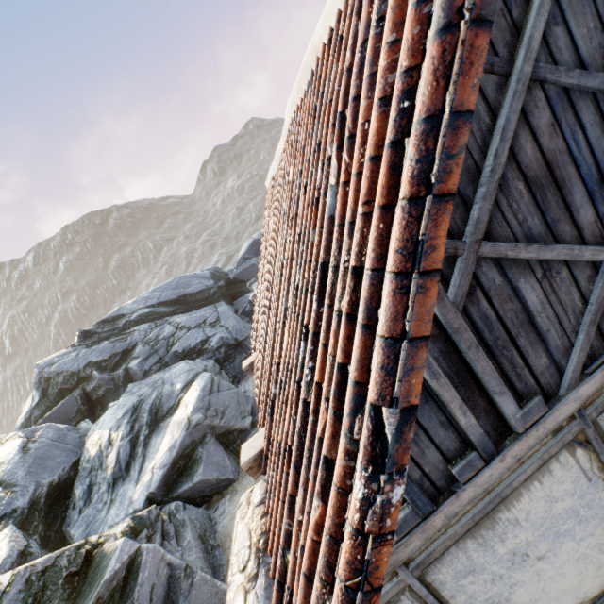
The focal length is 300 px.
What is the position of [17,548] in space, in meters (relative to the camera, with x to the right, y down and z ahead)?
(-6.57, 5.69, 6.97)

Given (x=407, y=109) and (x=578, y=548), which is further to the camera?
(x=578, y=548)

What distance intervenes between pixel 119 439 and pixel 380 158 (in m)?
12.6

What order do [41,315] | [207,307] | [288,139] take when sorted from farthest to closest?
[41,315] → [207,307] → [288,139]

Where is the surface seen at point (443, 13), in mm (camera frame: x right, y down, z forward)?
(381, -778, 815)

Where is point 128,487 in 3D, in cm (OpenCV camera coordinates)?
(-522, 559, 911)

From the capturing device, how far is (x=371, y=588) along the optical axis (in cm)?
103

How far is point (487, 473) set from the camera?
1.85 metres

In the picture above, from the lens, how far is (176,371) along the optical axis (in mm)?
13008

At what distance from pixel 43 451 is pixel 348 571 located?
1398 cm

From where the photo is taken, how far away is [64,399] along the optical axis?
51.6 ft

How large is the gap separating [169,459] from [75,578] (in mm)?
3864

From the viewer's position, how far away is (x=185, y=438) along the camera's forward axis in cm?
902

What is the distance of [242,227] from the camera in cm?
6838

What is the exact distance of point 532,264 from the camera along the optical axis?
173 centimetres

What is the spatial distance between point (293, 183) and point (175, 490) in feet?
29.6

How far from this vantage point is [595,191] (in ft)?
5.67

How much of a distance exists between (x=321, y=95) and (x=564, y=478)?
359 centimetres

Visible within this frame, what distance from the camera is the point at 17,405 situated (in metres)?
63.8

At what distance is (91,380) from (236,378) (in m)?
7.99

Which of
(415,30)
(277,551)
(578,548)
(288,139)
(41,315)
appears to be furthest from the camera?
(41,315)

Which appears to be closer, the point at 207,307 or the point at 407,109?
the point at 407,109

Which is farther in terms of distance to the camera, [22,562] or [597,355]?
[22,562]
